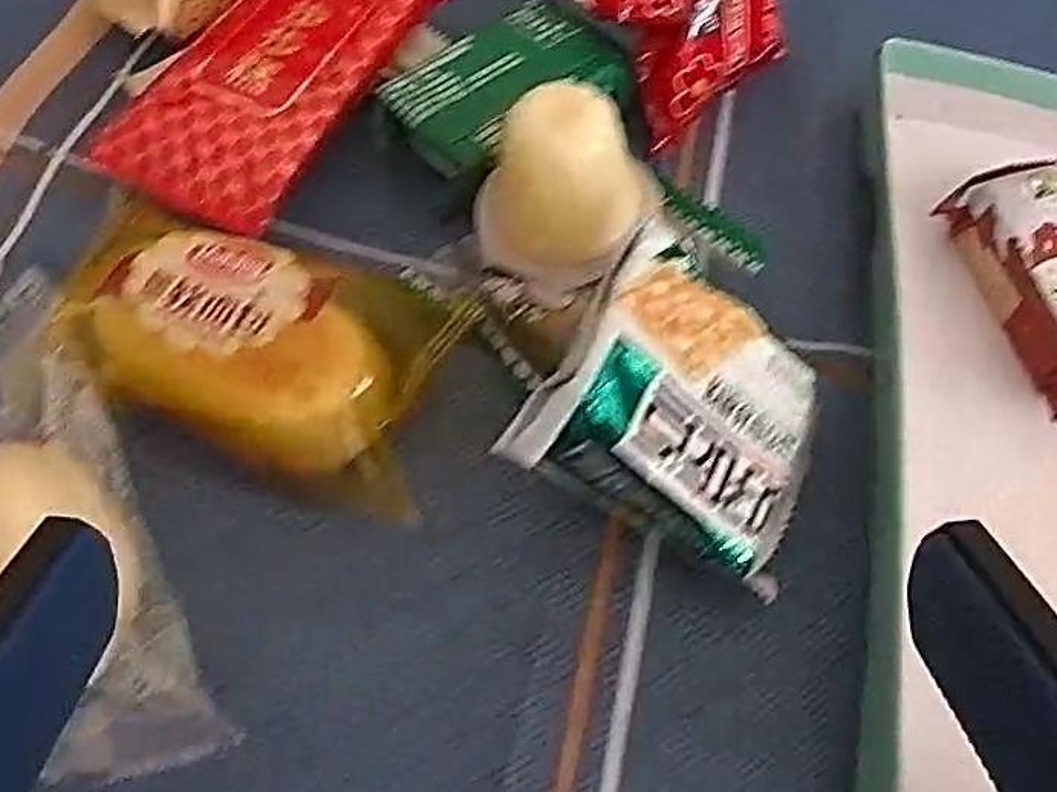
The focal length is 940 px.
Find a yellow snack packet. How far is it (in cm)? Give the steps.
Location: (285, 357)
Edges: (225, 450), (285, 248)
Size in the image = √((285 - 225)² + (450 - 248)²) = 211 px
Physical size ≈ 4.9 cm
Distance = focal length · physical size / size in the image = 940 · 4.9 / 211 = 21.8 cm
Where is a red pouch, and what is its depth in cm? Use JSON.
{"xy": [243, 109], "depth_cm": 25.8}
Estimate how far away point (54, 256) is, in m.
0.261
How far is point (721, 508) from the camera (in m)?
0.195
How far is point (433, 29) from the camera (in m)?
0.318
